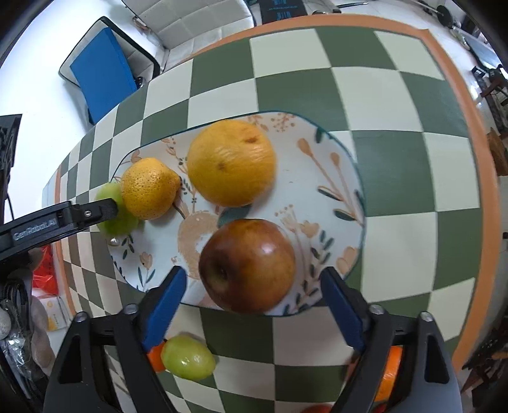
Operator: Jaw opening for the brownish-red fruit @ <247, 260> (inches)?
Robot: Approximately 2.7 in.
Operator: Please report the distance between the lens and the brownish-red fruit @ <247, 260>. I need it in inches.
Robot: Approximately 4.7 in.
Operator: Can you tell how far the oval plate is from the camera (inches)?
Robot: Approximately 6.4 in.
